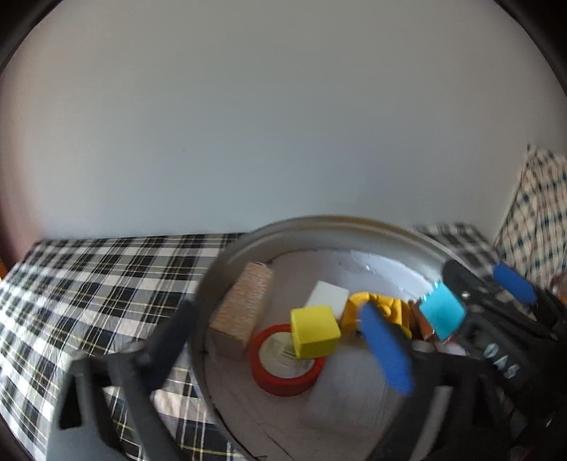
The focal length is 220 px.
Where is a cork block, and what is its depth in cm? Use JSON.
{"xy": [241, 311], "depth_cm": 15.3}
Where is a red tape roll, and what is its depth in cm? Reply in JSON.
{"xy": [282, 375], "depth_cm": 12.6}
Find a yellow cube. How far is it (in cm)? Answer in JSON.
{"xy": [315, 332], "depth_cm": 12.8}
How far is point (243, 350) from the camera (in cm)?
14.3
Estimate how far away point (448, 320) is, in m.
0.120
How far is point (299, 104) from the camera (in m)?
0.252
